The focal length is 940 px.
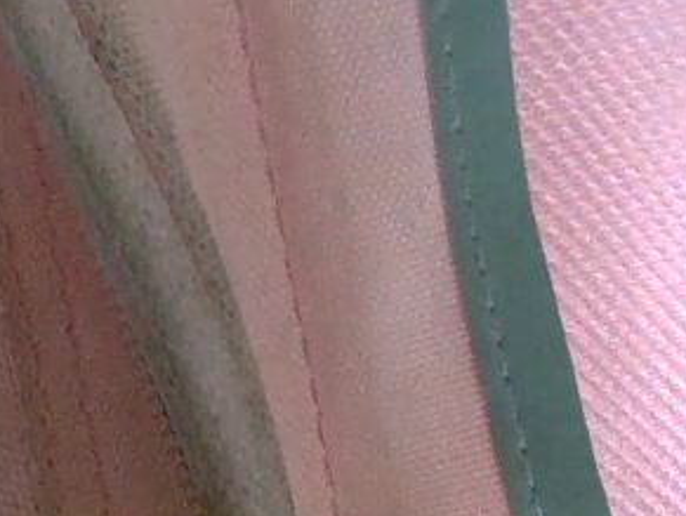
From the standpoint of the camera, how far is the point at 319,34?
100 millimetres

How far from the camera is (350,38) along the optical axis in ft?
0.331

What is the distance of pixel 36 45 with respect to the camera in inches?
3.02

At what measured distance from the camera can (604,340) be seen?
0.359 feet

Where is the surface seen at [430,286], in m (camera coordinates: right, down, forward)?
(0.009, 0.003, 0.106)

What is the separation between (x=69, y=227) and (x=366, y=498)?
0.045 m

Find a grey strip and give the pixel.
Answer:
[493,248]

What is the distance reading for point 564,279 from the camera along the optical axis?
0.108 m

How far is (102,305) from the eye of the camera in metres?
0.092

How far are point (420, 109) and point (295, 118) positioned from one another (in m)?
0.014

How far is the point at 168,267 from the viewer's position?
0.075m

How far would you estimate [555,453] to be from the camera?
11.0 centimetres

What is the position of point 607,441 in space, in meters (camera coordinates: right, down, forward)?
(0.031, 0.022, 0.111)
